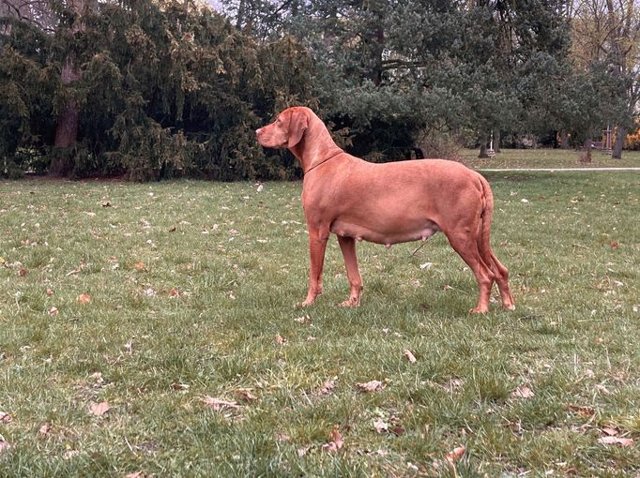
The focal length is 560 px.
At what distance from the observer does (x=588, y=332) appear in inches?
166

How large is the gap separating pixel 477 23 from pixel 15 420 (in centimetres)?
1727

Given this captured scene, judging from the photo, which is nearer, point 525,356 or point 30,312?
point 525,356

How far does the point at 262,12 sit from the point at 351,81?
224 inches

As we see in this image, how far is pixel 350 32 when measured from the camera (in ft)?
60.6

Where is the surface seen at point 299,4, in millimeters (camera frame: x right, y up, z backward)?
(-700, 8151, -19516)

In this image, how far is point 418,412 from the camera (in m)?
2.93

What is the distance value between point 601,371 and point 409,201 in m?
1.96

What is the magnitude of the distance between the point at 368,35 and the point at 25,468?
17.9 metres

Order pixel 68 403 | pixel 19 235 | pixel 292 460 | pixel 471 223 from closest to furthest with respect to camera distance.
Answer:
pixel 292 460 → pixel 68 403 → pixel 471 223 → pixel 19 235

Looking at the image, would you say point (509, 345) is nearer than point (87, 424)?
No

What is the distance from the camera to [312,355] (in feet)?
12.4

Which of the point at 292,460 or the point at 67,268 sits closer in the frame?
the point at 292,460

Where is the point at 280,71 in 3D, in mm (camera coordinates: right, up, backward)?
(-1295, 5441, -18281)

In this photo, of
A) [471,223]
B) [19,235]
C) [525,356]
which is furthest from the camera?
[19,235]

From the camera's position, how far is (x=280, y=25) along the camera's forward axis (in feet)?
67.9

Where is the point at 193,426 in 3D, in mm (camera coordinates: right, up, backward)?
(-636, -949, -2838)

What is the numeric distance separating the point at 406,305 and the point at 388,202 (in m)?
0.99

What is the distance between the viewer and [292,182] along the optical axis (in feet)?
62.5

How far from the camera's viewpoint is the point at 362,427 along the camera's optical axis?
111 inches

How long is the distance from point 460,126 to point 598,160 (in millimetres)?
20395

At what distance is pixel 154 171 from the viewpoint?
1839 cm

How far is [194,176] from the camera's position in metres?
19.1
